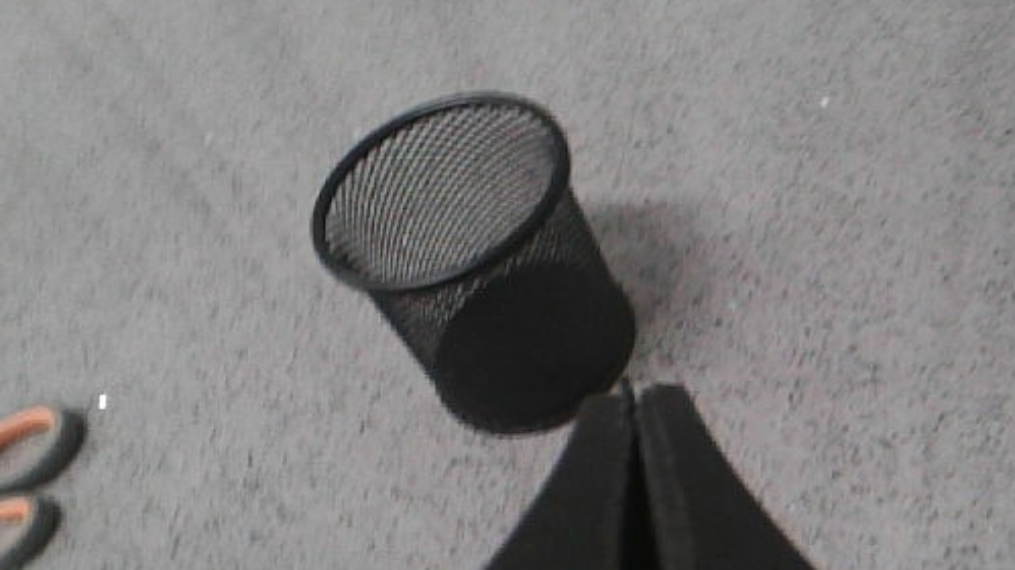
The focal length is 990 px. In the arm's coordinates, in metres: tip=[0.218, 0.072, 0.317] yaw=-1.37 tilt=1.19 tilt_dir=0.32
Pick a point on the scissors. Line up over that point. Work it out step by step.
Scissors: at (53, 430)
Spot straight below the gripper: below the image
Gap right in the image ≈ -0.308 m
Gap up in the image ≈ 0.182 m
Image right, in the arm's axes = (cos(yaw), sin(yaw)) = (cos(-1.37), sin(-1.37)) = (0.199, -0.980)
Image up, in the arm's axes = (-sin(yaw), cos(yaw)) = (0.980, 0.199)
Move = gap right × image right + gap up × image up = -0.308 × (0.199, -0.980) + 0.182 × (0.980, 0.199) = (0.117, 0.338) m
Target = tip + move = (0.218, 0.072) + (0.117, 0.338) = (0.335, 0.410) m
Length of the move = √(0.117² + 0.338²) = 0.358 m
Lined up before moving (within 0.02 m)? 0.358 ≥ 0.02, so no
